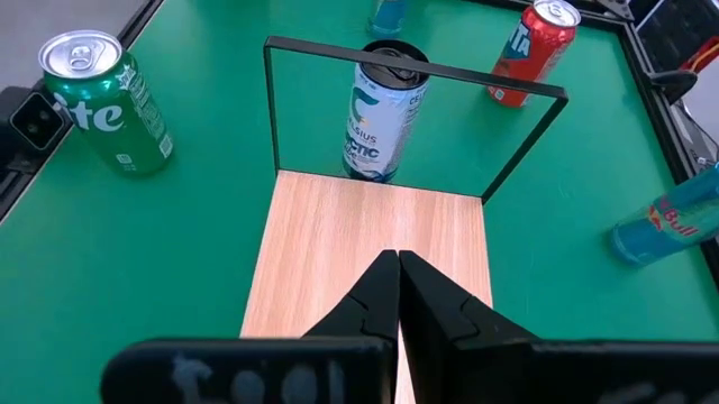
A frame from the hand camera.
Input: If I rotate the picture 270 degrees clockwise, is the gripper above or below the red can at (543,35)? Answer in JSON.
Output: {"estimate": "below"}
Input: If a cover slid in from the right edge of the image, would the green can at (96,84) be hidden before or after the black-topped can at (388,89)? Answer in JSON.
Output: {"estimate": "after"}
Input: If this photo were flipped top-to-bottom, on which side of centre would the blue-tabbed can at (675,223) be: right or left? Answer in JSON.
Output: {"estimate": "right"}
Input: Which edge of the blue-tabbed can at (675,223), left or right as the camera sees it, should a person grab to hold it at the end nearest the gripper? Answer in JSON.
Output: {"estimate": "left"}
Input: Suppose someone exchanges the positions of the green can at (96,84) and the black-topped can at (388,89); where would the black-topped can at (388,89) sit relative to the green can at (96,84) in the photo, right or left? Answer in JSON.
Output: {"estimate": "left"}
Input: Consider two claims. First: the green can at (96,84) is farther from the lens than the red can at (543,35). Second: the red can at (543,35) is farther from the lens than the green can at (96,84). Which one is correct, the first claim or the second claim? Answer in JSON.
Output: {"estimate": "the second claim"}
